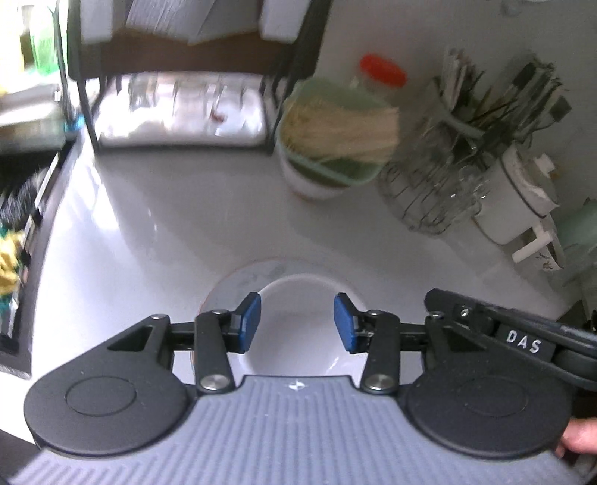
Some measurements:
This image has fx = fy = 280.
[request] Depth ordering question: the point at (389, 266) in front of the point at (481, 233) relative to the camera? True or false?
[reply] True
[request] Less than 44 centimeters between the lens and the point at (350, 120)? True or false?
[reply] True
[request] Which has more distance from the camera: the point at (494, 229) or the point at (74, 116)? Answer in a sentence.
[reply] The point at (494, 229) is the farther one.
